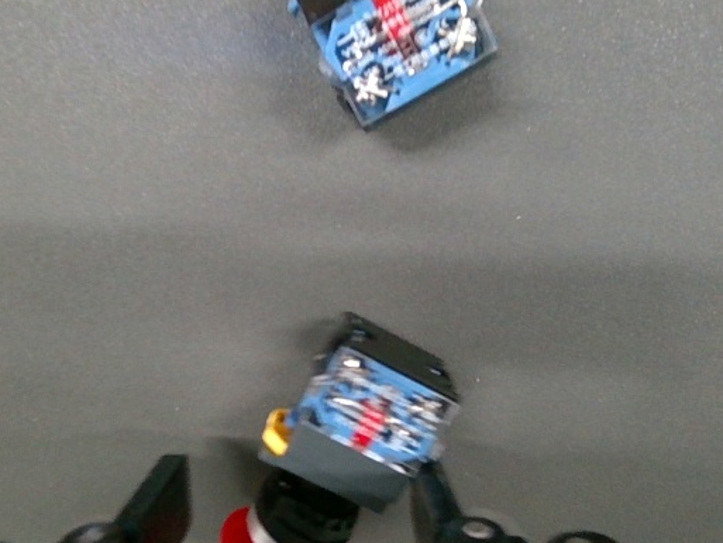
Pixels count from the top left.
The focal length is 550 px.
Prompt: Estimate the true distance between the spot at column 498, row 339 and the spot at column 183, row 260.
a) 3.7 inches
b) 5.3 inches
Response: a

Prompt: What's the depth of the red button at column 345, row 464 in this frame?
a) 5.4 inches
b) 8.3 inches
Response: a

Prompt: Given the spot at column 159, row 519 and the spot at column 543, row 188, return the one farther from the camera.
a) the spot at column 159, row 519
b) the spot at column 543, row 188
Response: b

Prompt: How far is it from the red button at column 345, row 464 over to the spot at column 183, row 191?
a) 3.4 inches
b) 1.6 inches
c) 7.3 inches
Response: a

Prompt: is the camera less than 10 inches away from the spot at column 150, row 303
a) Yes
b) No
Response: a

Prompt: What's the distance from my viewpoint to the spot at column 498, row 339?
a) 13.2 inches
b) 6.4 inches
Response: b

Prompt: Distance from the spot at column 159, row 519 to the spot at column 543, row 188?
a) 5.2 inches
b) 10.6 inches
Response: a

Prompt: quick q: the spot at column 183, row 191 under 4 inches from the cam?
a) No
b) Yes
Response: a

